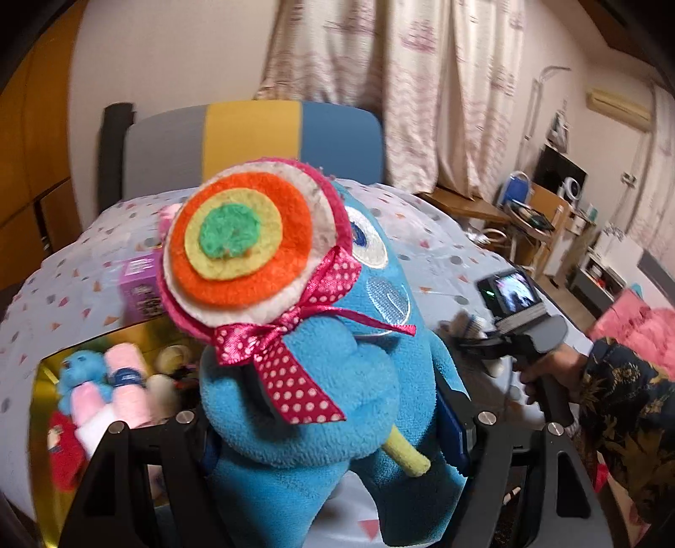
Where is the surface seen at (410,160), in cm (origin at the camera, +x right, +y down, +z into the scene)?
(35.1, -62.6, 106.0)

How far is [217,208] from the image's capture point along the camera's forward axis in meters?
0.063

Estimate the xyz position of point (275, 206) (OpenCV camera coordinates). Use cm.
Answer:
(-1.6, -2.3, 6.5)

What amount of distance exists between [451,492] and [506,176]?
2201 mm

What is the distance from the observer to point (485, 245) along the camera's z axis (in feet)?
3.866

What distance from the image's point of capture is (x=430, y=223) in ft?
2.540

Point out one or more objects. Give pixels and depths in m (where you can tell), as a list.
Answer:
- blue plush toy (338,380): 0.059 m
- gold box (38,426)
- purple carton (139,287): 0.254 m

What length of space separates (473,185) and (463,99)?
49.5cm

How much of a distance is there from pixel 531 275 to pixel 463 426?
226.0 centimetres

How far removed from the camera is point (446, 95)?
3.006 ft

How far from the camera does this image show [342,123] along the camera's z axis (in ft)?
2.959

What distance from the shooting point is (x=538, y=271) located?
67.19 inches

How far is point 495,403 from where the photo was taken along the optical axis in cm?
29.5

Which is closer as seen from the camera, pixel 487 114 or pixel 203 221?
pixel 203 221

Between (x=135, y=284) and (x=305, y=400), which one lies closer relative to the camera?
(x=305, y=400)

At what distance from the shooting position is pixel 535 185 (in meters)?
1.584

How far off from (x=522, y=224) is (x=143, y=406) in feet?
6.490

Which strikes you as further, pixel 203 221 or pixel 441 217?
pixel 441 217
